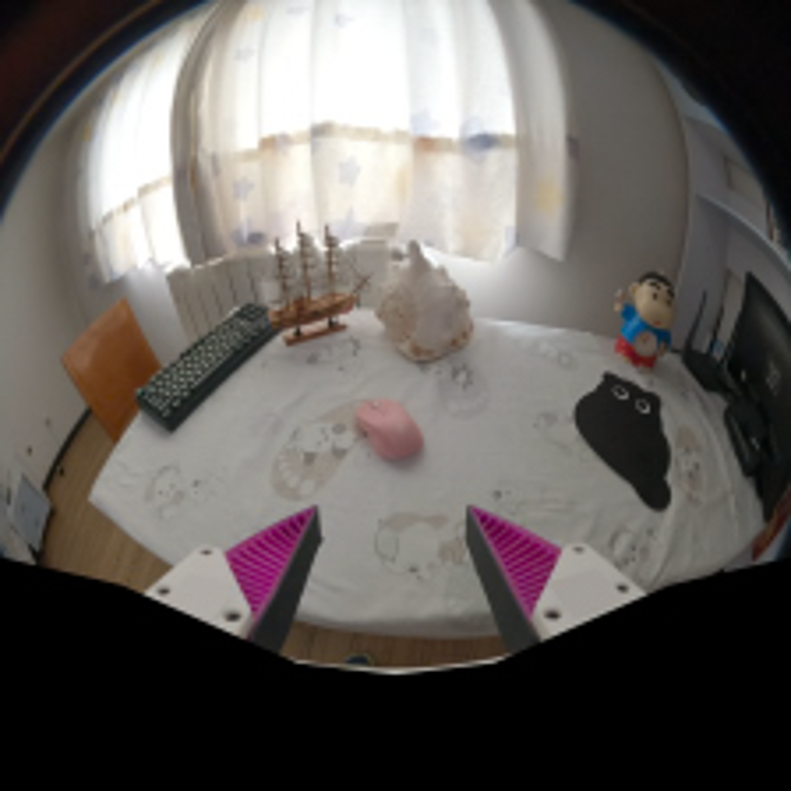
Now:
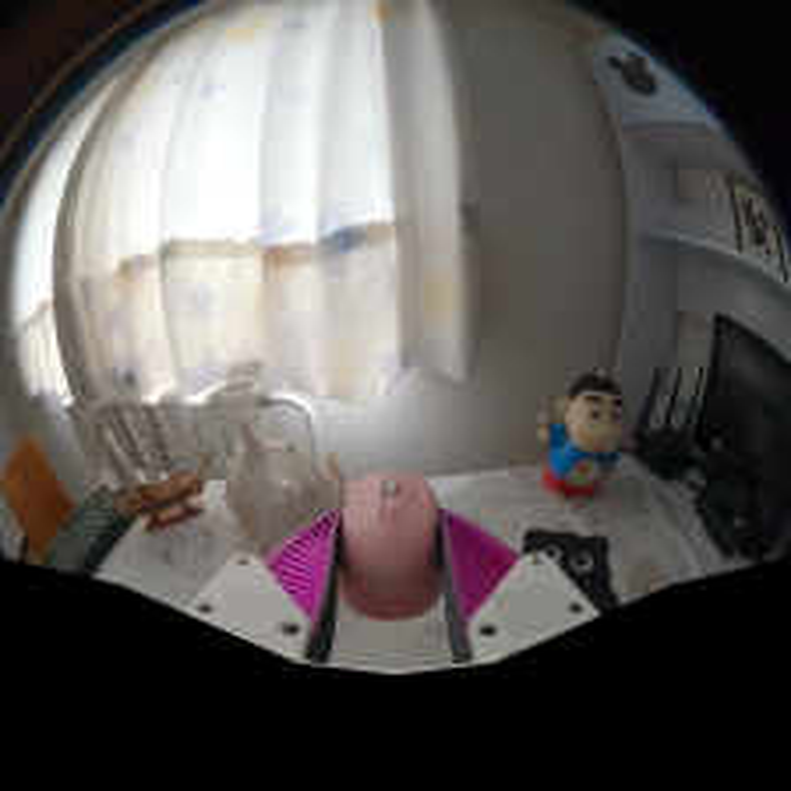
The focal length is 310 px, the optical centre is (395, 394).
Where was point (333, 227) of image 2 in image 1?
[475, 131]
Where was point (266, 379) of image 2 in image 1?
[403, 236]
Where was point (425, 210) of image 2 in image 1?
[538, 133]
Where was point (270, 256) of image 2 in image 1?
[421, 143]
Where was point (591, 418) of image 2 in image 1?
[652, 298]
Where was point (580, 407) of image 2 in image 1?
[645, 290]
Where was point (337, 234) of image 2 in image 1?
[478, 136]
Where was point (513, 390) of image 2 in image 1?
[596, 282]
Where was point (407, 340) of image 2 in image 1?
[520, 223]
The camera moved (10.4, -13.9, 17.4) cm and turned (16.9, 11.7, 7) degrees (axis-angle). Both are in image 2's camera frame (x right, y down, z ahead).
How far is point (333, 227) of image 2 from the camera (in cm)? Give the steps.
Match in image 1: (475, 131)
Lens distortion: too large to triangulate
Depth: about 45.8 cm
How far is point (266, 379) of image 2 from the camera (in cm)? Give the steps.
Match in image 1: (403, 236)
Lens distortion: too large to triangulate
Depth: about 63.6 cm
